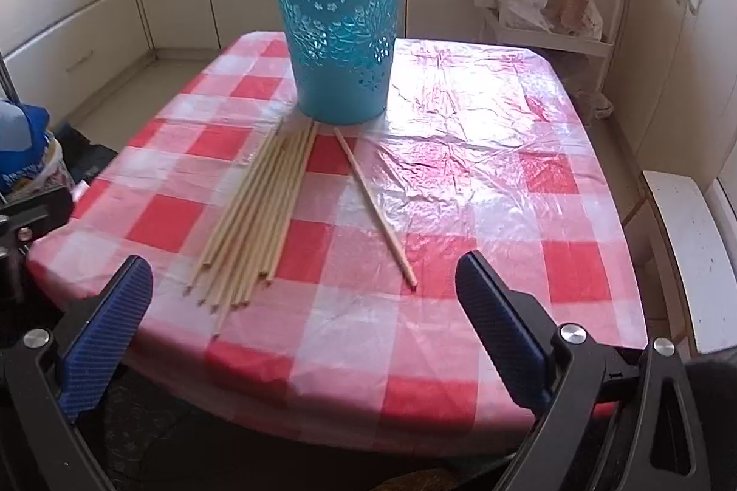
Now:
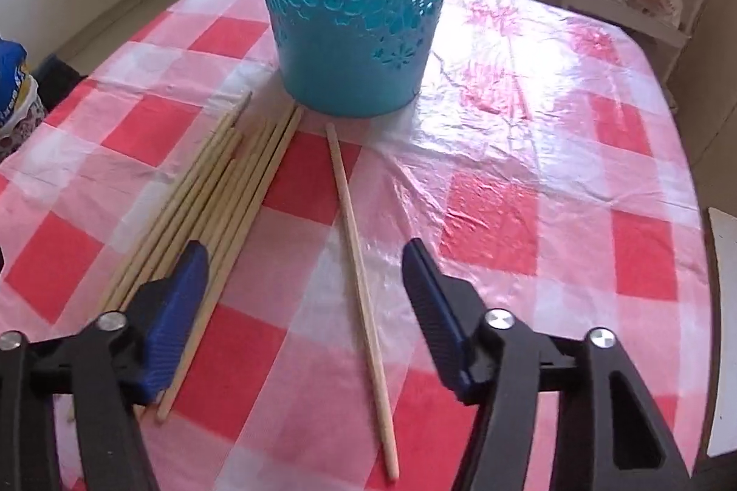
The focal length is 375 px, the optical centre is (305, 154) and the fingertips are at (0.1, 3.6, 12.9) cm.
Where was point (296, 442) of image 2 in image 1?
[354, 277]
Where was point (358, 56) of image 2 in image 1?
[350, 84]
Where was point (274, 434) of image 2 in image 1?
[340, 276]
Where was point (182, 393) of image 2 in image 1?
[280, 265]
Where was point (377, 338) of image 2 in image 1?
[387, 221]
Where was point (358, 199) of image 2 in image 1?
[360, 162]
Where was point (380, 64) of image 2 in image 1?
[362, 88]
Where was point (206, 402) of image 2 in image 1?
[296, 267]
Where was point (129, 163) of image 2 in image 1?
[211, 161]
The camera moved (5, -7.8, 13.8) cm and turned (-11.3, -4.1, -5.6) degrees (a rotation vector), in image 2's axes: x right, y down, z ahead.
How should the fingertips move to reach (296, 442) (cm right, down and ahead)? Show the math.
Same point in image 1: (354, 277)
Lens distortion: too large to triangulate
Depth ≈ 11.9 cm
Right of the camera ≈ -0.3 cm
Down from the camera ≈ 11.7 cm
Offset = (right, down, depth) - fingertips = (-0.3, 11.7, 11.9) - (0.1, 3.6, 12.9) = (-0.4, 8.1, -1.0) cm
Between the fingers? no
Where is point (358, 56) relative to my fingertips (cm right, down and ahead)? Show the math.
Same point in image 1: (350, 84)
Lens distortion: small
Without the rotation = (350, 84) rotated by (11.3, 4.1, 5.6) degrees = (392, 9)
Parallax in y = 9 - 56 = -47 px
Pixels from centre = 9 - 154 = -145 px
Depth = (focal length * move down - pixels from centre * move ahead) / parallax = (375 * (-7.8) - (-145) * 13.8) / (-47) = (-2925 - (-2001)) / (-47) = -924 / (-47) = 19.7 cm
Right of the camera ≈ 2.9 cm
Down from the camera ≈ -5.3 cm
Offset = (right, down, depth) - fingertips = (2.9, -5.3, 19.7) - (0.1, 3.6, 12.9) = (2.8, -8.9, 6.8) cm
Between the fingers? no
